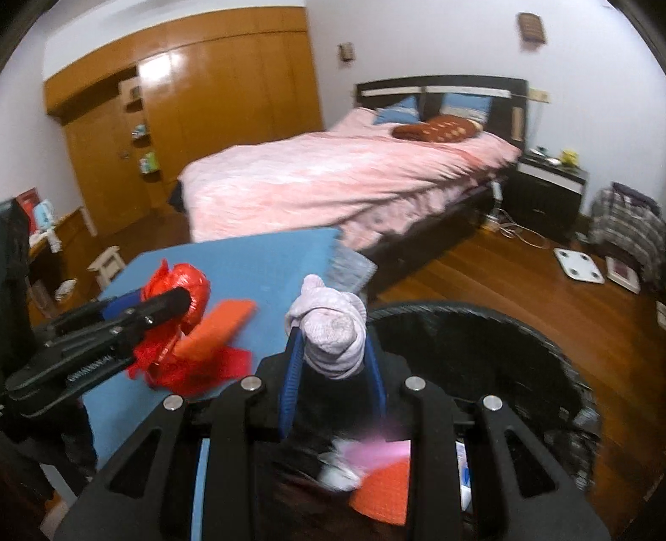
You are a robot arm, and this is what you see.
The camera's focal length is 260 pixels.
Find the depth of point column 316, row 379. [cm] About 26.2cm.
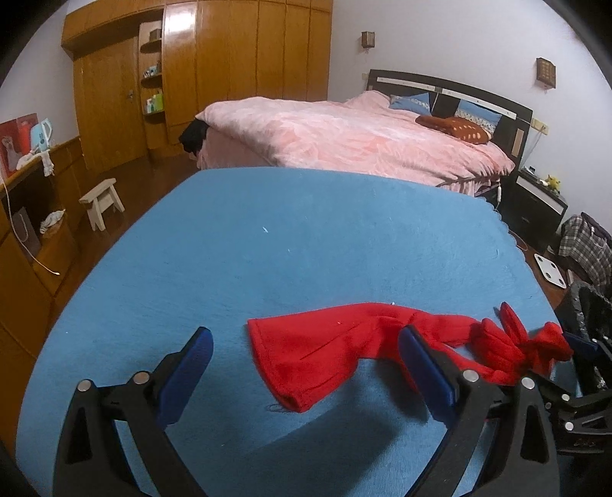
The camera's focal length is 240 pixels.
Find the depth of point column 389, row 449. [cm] About 9.6cm.
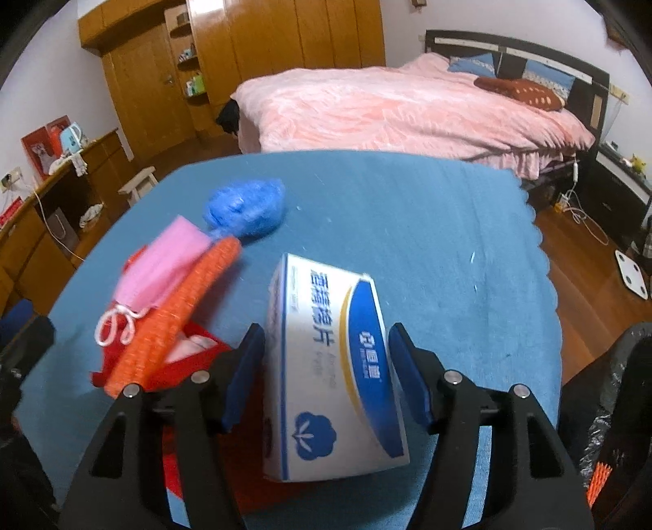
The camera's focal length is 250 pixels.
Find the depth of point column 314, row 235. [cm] About 21.4cm.
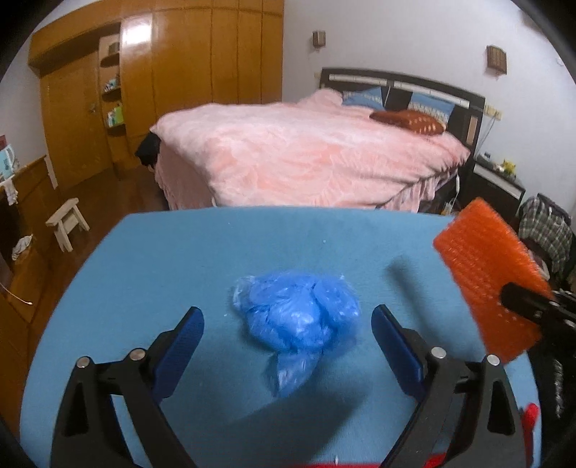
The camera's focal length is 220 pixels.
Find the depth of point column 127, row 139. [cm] About 191.5cm.
